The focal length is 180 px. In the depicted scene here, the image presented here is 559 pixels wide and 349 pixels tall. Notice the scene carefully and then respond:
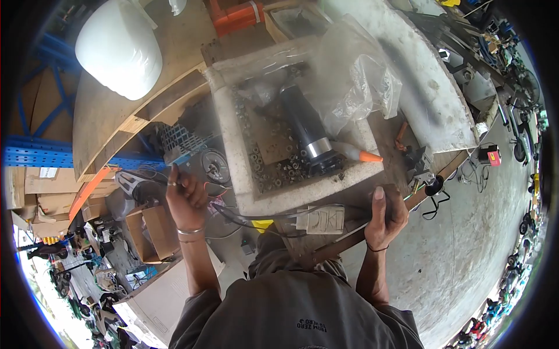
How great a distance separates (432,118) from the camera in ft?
0.74

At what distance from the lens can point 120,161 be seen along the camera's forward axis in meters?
0.83

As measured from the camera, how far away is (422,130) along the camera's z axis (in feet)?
0.88

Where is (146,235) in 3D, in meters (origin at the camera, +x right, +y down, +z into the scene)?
(-1.202, 0.564, 1.216)

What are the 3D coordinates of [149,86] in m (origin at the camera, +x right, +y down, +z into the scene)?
(-0.373, -0.248, 0.367)

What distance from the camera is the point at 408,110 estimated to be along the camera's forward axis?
28.2 cm

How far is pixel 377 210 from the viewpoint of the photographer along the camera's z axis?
242 mm

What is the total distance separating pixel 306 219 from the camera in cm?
28.6

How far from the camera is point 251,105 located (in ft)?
0.89

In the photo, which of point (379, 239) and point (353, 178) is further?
point (379, 239)

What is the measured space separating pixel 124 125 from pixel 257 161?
512 millimetres

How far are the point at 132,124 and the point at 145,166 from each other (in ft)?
2.92

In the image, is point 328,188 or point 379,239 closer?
point 328,188

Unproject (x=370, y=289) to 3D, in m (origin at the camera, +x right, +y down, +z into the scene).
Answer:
(0.211, 0.273, 0.315)

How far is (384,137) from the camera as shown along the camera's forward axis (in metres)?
0.31

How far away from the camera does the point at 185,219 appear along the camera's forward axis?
0.29 metres

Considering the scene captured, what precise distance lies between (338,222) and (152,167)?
1468 millimetres

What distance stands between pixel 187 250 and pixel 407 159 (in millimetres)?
468

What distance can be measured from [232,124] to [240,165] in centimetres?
5.6

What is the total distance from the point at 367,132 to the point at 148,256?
190.8cm
